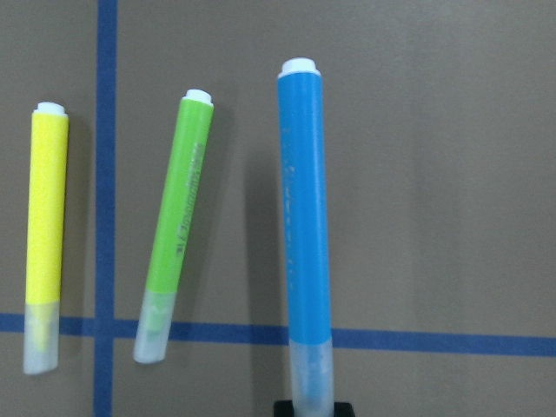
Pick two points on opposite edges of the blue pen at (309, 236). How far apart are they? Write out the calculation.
Actual span ≈ 1.5 cm
Opposite edges: (284, 238), (327, 236)
Apparent span = sqrt((327 - 284)^2 + (238 - 236)^2) = 43 px
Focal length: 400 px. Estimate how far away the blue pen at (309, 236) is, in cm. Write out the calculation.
Distance from the camera = focal length * actual span / apparent span = 400 * 1.5 / 43 = 14.0 cm
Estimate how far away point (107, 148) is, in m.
0.203
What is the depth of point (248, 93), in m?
0.199
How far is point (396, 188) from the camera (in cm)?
19.7
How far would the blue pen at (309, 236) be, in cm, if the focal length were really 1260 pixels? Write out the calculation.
Distance from the camera = focal length * actual span / apparent span = 1260 * 1.5 / 43 = 44.0 cm
